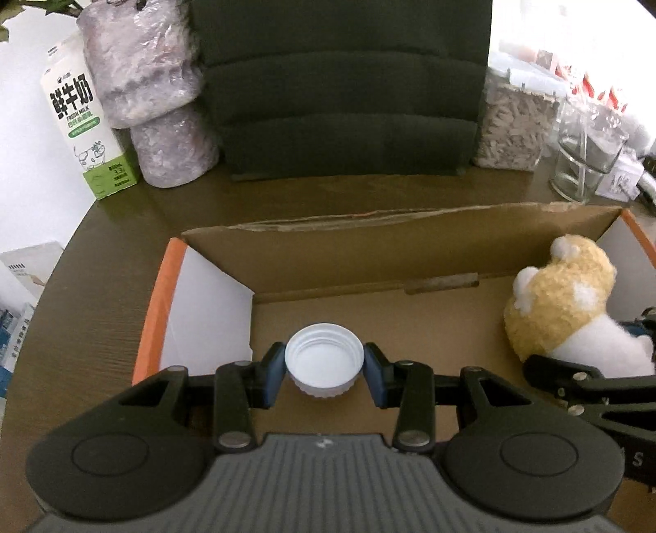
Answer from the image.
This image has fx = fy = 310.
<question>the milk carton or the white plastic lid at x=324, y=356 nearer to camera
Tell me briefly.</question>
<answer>Closer: the white plastic lid</answer>
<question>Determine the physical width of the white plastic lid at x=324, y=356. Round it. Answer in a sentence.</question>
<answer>That'd be about 4 centimetres.</answer>
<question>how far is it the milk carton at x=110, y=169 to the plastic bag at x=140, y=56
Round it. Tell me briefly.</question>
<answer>approx 17 centimetres</answer>
